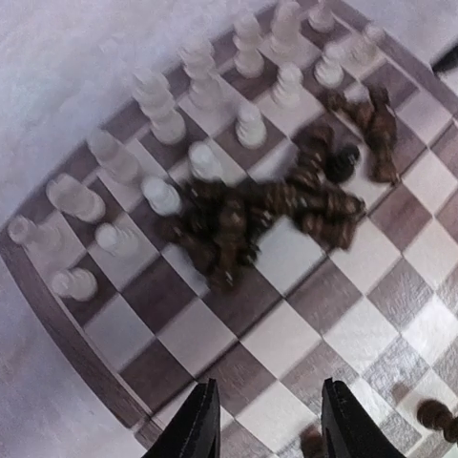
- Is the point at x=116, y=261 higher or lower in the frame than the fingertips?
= higher
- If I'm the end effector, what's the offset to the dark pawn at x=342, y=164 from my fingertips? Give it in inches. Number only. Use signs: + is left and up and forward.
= [-1.4, 1.8, 3.6]
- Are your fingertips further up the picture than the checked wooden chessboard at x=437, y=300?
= no
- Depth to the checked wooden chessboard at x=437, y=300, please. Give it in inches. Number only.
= 6.6
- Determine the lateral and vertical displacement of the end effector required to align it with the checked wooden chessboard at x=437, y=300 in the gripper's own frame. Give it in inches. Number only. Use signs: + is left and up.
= [-3.7, -0.9]
